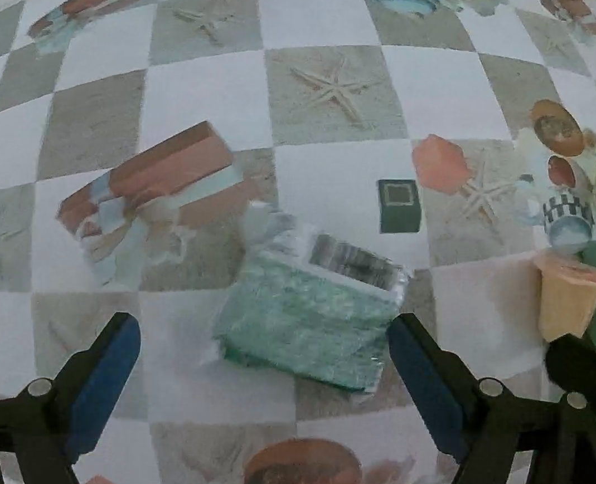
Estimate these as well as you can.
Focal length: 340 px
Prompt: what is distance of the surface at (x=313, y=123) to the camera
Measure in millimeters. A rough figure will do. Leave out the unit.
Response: 157

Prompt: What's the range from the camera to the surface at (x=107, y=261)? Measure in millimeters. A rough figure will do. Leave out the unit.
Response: 143

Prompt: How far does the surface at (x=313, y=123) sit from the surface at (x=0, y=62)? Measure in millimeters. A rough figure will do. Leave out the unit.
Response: 251

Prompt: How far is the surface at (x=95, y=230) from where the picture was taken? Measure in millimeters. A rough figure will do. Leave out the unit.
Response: 145

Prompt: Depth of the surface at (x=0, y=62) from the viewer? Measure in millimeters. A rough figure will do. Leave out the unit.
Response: 162

